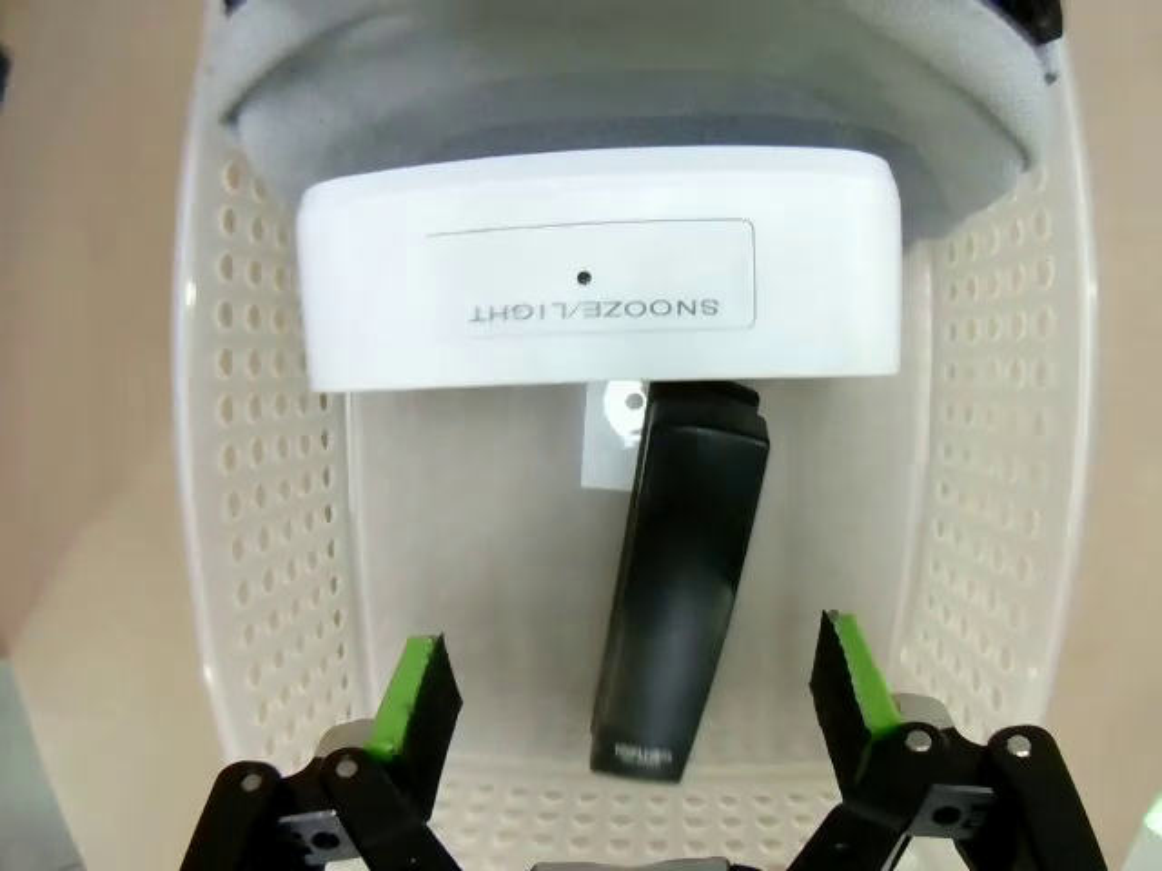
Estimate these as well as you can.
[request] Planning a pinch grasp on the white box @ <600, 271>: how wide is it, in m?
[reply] Something like 0.046 m.
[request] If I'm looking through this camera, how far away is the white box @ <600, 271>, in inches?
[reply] Estimated at 4.9 in.
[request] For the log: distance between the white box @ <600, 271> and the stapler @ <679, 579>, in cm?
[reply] approx 8.1 cm
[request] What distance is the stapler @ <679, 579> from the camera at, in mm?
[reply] Its depth is about 163 mm.
